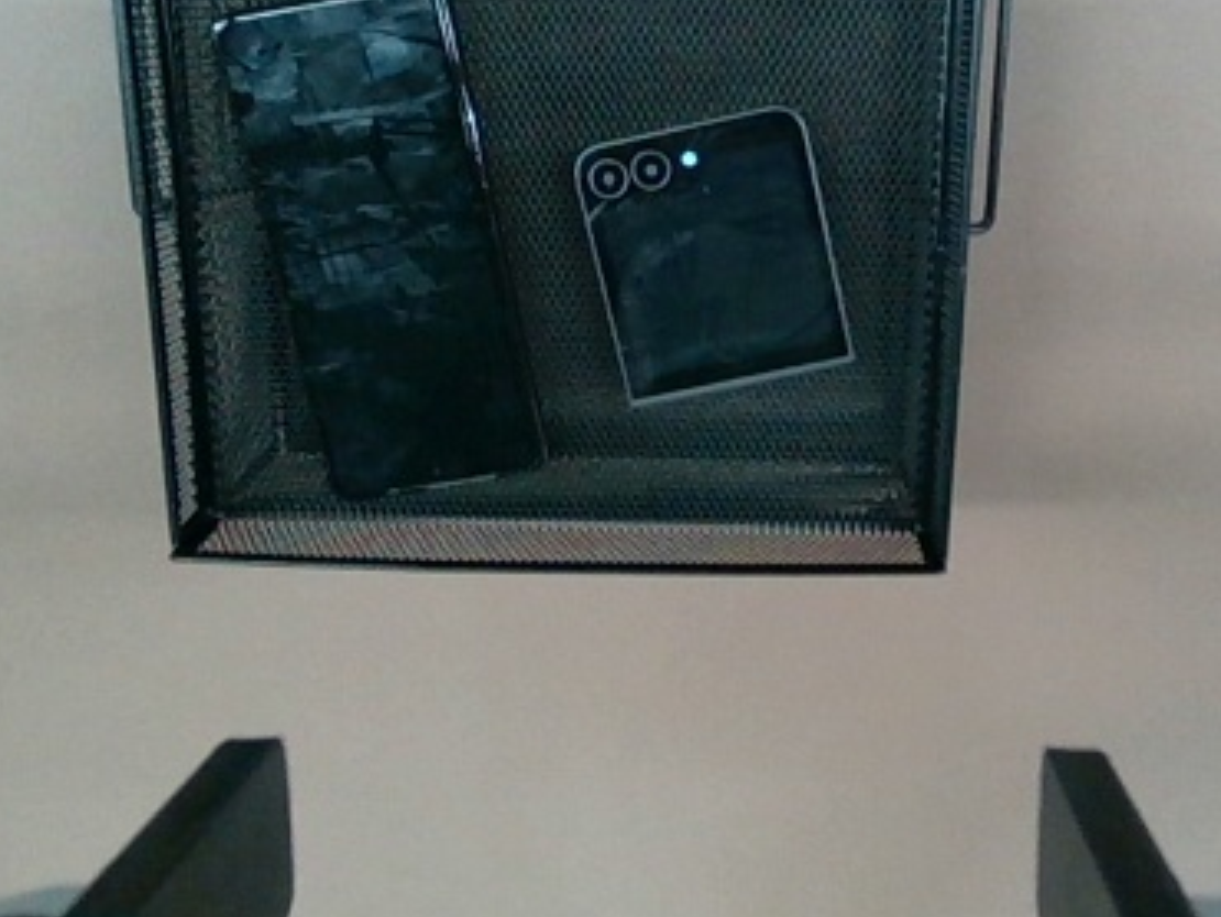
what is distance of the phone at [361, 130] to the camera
It's 387 mm away.

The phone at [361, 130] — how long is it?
Maybe 154 mm.

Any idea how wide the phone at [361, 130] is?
It measures about 68 mm.

